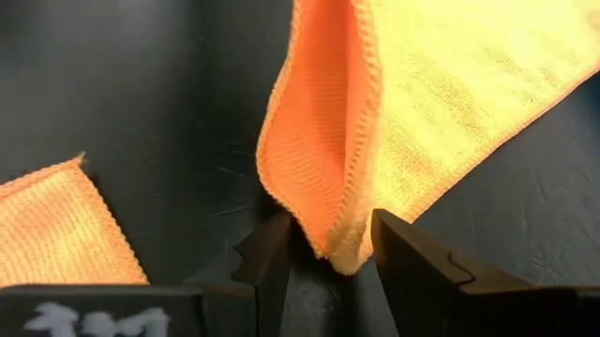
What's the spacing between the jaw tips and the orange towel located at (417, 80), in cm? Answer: 9.1cm, roughly.
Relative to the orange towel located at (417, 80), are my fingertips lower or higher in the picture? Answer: In the picture, the fingertips appear lower than the orange towel located at (417, 80).
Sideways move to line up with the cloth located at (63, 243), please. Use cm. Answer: For the cloth located at (63, 243): 8.5cm to the left.
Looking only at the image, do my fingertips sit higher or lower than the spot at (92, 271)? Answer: In the image, the fingertips appear higher than the spot at (92, 271).
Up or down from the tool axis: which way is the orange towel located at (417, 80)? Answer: To aim directly at the orange towel located at (417, 80), the end effector must shift, in its own frame, up.
